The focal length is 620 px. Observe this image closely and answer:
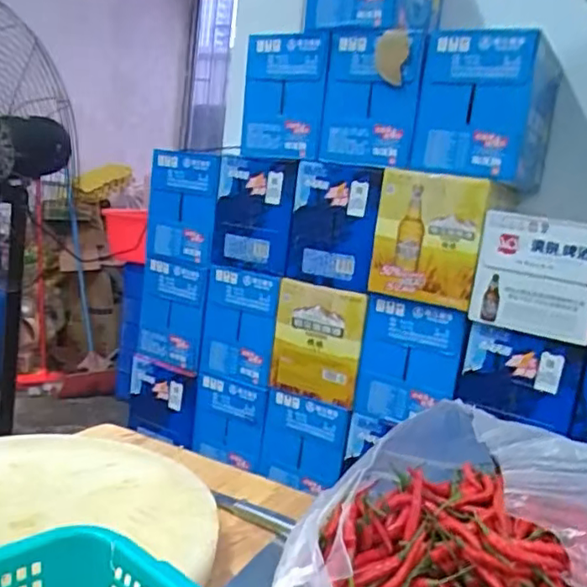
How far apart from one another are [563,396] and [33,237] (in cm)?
231.4

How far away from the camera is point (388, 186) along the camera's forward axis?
1.343 m

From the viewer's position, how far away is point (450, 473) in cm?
61.3

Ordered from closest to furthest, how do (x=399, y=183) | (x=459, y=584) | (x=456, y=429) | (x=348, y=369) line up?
1. (x=459, y=584)
2. (x=456, y=429)
3. (x=399, y=183)
4. (x=348, y=369)

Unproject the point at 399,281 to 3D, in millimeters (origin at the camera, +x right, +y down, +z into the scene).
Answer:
(230, -26, 1354)

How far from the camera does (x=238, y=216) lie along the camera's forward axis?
1.581m

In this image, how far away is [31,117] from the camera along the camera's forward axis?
141.4 centimetres

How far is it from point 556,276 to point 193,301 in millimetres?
918

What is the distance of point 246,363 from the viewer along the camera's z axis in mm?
1612

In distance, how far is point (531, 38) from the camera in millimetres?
1195

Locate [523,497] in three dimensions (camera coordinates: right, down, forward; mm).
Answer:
(183, 163, 497)

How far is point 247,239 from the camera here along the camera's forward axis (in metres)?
1.590

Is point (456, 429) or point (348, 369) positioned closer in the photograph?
point (456, 429)

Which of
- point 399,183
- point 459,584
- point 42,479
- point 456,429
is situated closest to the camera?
point 459,584

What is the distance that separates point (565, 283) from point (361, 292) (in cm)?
43.9

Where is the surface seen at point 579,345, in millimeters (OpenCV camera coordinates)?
(547, 100, 1194)

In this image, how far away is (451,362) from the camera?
1.346 meters

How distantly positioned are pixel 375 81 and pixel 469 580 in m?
1.125

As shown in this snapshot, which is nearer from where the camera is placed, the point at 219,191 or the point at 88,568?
the point at 88,568

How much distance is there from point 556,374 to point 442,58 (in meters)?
0.677

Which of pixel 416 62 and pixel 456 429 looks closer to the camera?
pixel 456 429

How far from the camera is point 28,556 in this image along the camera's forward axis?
457 mm

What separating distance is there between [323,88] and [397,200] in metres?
0.324
